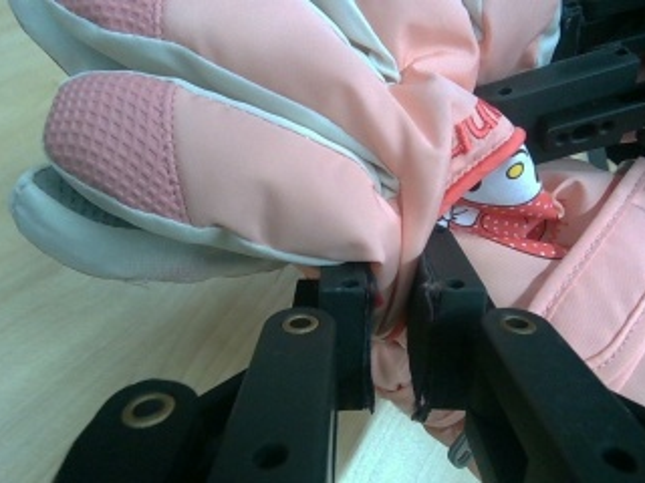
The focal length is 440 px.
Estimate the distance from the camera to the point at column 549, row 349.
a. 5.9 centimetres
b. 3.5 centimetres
a
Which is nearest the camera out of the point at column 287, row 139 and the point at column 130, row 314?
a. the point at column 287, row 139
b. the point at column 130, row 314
a
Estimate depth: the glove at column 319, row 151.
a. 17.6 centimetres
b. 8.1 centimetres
b
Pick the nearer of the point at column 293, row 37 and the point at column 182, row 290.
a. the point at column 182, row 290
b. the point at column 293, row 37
b
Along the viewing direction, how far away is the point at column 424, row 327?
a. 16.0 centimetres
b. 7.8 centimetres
b
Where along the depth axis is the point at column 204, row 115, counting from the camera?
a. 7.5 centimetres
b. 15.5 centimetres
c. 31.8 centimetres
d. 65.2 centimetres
a
